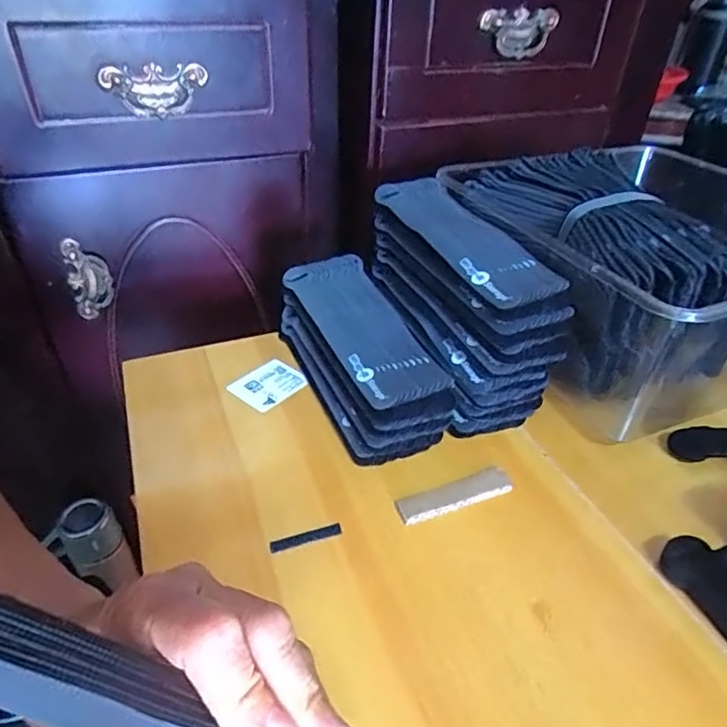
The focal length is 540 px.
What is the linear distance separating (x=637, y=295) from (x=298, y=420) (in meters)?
0.268

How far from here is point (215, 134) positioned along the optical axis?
53.0 centimetres

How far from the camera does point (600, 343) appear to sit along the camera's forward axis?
43.0 centimetres

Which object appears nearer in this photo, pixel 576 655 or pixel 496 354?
pixel 576 655

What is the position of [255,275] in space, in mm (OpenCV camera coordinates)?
(-126, -103, 637)

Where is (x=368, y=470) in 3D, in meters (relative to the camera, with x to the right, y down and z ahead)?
(0.004, 0.079, 0.405)

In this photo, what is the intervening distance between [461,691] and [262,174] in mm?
502

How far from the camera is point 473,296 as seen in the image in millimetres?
407

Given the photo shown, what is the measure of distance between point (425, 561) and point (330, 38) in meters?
0.473

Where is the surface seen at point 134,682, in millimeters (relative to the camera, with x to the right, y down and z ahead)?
(-67, 94, 161)

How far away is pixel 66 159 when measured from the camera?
491 millimetres

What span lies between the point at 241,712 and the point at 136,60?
1.624ft

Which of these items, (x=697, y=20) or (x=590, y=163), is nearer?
(x=590, y=163)

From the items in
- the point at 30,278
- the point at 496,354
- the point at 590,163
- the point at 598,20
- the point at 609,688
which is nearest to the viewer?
the point at 609,688

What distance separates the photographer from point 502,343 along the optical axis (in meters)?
0.394

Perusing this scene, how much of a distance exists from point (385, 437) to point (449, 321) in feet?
0.378

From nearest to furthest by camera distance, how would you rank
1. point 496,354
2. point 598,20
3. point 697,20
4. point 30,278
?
point 496,354 → point 30,278 → point 598,20 → point 697,20

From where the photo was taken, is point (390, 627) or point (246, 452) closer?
point (390, 627)

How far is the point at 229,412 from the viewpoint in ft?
1.517

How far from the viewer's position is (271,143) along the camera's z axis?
1.837ft

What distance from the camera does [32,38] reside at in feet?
1.427

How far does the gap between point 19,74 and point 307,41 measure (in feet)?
0.809

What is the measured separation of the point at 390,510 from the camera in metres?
0.379
